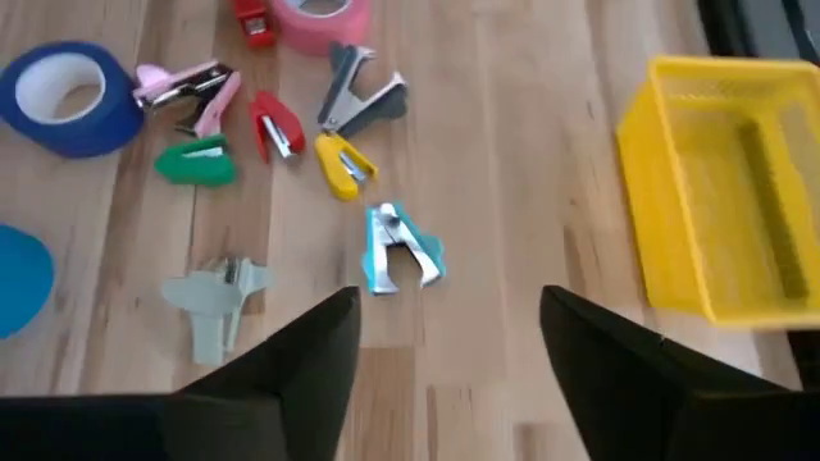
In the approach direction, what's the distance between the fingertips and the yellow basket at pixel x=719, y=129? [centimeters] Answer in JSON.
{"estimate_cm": 19.8}
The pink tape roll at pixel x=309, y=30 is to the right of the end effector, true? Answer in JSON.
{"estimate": false}
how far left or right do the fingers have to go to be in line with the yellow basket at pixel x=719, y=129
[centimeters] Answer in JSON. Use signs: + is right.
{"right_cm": 20.0}
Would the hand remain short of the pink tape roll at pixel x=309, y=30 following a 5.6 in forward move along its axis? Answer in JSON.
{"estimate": true}
